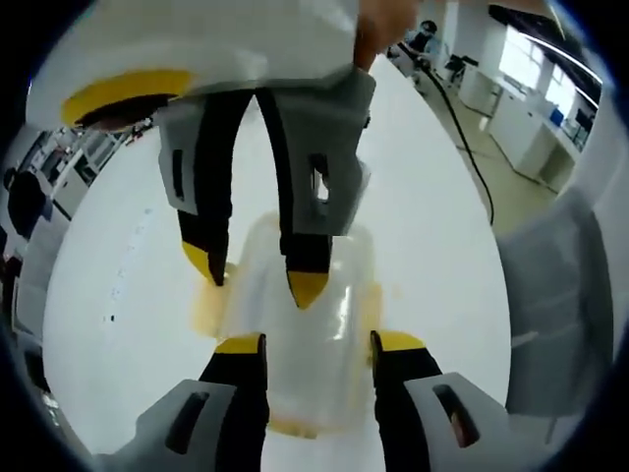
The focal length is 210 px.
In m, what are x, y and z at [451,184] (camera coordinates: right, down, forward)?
(0.226, -0.090, 0.297)

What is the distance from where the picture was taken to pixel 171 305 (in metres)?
0.208

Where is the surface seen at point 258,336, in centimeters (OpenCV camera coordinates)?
(-3.0, 5.0, 9.3)

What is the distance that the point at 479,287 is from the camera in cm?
20.7

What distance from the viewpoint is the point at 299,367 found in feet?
0.582

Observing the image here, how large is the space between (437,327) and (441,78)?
4.341 metres

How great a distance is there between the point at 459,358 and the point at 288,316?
20.3 cm

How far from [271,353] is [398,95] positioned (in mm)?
691

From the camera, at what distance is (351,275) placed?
22.7 centimetres

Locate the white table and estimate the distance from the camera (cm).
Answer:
(424, 187), 29.3 cm

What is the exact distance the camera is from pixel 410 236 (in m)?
0.250

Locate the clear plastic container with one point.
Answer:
[349,290]

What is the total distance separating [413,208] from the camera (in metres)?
0.272

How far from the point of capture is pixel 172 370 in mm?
164

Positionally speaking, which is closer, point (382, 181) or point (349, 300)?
point (349, 300)

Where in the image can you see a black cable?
[459, 129]

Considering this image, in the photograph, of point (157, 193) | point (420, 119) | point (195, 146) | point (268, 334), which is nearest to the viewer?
point (195, 146)

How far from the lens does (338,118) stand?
0.186 ft

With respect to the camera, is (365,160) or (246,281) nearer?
(246,281)

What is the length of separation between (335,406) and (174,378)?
0.189m
